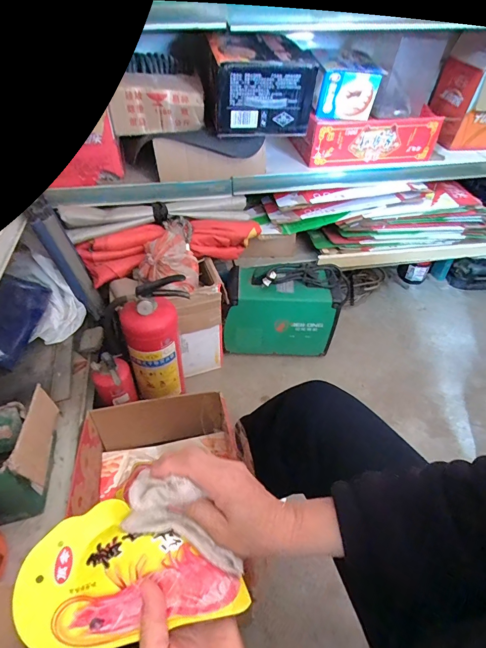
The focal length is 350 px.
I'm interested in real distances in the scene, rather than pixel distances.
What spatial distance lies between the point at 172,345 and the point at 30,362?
1.071 ft

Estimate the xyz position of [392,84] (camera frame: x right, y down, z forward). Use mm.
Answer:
(456, -730, 1067)

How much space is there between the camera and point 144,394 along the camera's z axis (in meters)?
0.927

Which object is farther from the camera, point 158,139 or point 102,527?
point 158,139

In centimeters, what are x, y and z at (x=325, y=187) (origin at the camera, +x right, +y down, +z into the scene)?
(25.3, -41.9, 107.3)

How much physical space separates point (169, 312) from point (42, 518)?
474mm

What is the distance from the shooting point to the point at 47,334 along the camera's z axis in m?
0.821

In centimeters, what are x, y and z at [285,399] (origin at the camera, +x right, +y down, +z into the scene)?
(7.4, 13.2, 61.2)

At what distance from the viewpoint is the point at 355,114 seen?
1.092 metres

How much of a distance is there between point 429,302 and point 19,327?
141.2cm

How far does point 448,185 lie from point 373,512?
4.078 ft

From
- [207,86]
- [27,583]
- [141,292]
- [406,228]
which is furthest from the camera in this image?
[406,228]

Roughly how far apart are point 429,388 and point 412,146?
780 mm

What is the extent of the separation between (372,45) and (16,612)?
1392 mm

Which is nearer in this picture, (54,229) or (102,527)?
(102,527)

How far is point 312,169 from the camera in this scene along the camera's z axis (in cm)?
109.1

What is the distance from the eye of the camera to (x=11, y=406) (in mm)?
636

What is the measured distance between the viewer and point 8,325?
0.787 metres

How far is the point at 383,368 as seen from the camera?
115.5cm

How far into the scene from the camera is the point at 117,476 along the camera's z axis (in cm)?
80.2

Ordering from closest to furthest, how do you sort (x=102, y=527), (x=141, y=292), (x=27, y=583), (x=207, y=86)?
(x=27, y=583) < (x=102, y=527) < (x=141, y=292) < (x=207, y=86)

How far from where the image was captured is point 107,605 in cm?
26.7

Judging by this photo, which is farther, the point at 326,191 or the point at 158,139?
the point at 326,191
